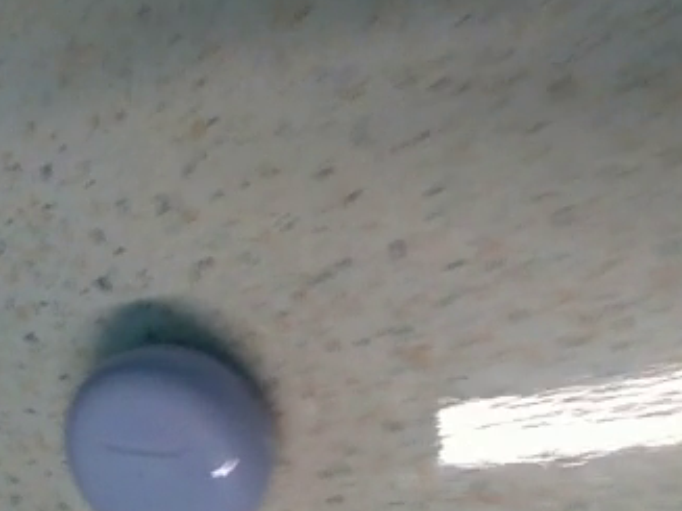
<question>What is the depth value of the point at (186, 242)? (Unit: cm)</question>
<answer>Around 19 cm.</answer>
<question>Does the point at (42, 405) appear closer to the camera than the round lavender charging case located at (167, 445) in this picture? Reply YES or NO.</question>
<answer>NO.</answer>
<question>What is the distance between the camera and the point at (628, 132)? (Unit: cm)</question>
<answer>Around 15 cm.</answer>
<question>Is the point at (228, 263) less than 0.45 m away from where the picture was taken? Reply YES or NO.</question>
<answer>YES.</answer>
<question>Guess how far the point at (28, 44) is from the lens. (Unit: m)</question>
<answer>Around 0.19 m.</answer>
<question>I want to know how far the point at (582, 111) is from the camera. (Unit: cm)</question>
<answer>Around 15 cm.</answer>
